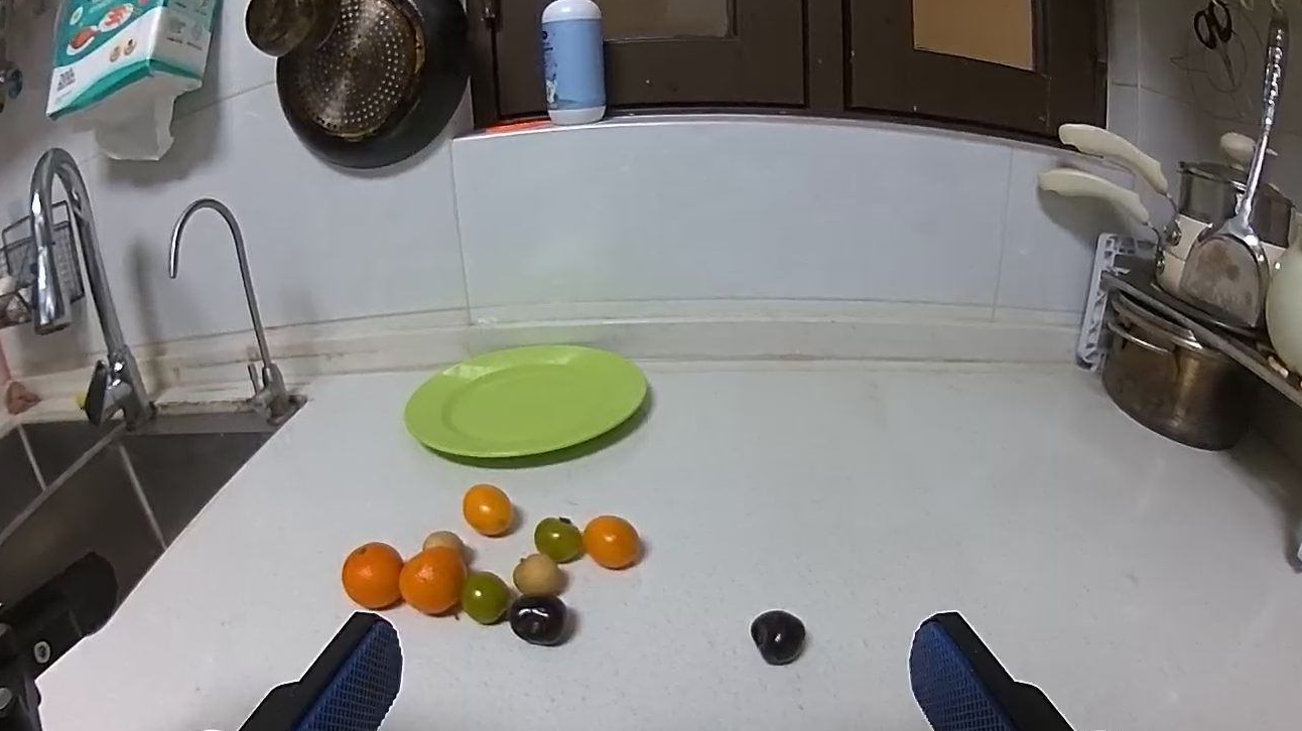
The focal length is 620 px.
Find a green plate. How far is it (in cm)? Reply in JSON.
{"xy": [548, 396], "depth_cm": 56.9}
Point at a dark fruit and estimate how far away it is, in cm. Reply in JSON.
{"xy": [778, 631], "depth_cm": 29.3}
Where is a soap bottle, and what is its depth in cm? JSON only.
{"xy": [571, 23], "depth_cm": 49.7}
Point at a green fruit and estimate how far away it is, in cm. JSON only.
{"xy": [559, 541], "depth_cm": 36.5}
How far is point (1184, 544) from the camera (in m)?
0.339
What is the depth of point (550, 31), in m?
0.504
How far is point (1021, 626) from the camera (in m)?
0.301
